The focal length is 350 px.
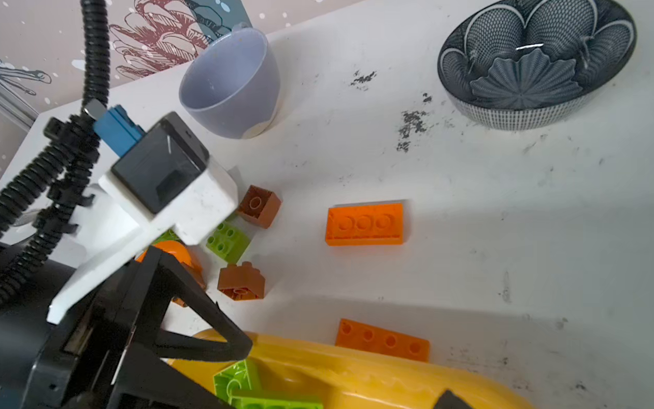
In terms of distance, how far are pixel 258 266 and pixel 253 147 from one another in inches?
5.86

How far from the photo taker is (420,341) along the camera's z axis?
0.251m

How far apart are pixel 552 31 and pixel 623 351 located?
22.0cm

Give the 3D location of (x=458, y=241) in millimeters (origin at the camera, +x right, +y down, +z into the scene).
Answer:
(97, 27, 289)

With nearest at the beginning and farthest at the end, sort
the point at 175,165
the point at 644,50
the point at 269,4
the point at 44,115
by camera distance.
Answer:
the point at 175,165 < the point at 644,50 < the point at 269,4 < the point at 44,115

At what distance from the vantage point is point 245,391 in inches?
9.82

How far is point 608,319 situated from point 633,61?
19.7 cm

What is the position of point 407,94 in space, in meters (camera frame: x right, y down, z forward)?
(0.077, -0.105, 0.380)

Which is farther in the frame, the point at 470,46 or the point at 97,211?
the point at 470,46

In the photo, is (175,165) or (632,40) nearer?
(175,165)

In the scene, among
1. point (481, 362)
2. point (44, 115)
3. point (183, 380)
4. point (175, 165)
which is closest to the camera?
point (175, 165)

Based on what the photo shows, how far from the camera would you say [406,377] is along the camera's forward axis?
0.656ft

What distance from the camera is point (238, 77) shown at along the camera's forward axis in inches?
17.24

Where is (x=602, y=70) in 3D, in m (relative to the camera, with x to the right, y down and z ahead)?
(0.179, -0.083, 0.271)

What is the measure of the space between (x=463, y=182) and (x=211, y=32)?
45.9 centimetres

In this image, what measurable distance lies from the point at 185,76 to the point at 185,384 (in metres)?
0.356

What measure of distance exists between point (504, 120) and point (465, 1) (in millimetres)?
211

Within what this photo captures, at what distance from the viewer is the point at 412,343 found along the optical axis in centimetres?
25.0

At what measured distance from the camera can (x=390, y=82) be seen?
0.395m

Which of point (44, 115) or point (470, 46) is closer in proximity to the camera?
point (470, 46)

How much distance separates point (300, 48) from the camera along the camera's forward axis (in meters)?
0.482

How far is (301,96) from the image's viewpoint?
1.419 ft

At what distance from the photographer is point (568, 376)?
23.1cm
